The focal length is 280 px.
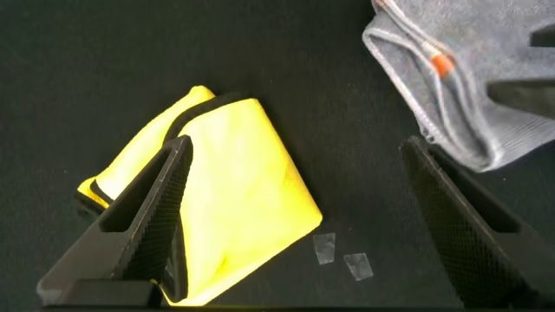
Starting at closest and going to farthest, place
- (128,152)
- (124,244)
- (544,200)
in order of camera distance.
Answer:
(124,244) → (128,152) → (544,200)

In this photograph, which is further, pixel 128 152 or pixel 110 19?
pixel 110 19

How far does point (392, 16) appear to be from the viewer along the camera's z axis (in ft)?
0.75

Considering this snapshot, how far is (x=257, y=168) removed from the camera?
223 mm

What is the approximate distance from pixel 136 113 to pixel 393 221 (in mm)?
267

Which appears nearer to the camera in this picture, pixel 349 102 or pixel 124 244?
pixel 124 244

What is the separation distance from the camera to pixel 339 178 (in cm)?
26.4

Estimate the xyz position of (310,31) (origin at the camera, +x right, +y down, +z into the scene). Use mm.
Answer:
(36, -117, 264)

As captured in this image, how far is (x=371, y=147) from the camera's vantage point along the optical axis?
263mm

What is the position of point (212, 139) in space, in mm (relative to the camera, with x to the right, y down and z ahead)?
(-46, -12, 219)

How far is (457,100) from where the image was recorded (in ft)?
0.72

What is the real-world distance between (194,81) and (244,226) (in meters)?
0.15

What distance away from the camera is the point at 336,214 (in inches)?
10.44

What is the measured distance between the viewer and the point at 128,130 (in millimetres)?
273

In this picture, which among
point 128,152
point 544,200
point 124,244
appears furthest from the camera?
point 544,200

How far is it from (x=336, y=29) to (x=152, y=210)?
245 millimetres

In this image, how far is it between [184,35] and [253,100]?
0.11 meters

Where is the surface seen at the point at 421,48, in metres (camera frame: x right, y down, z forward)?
(0.121, -0.087, 0.226)

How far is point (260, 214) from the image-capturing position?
0.22 m

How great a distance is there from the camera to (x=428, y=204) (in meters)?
0.10

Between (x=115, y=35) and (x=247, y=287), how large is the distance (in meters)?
0.28

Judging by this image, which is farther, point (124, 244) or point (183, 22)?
point (183, 22)

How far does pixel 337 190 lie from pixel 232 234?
0.358ft
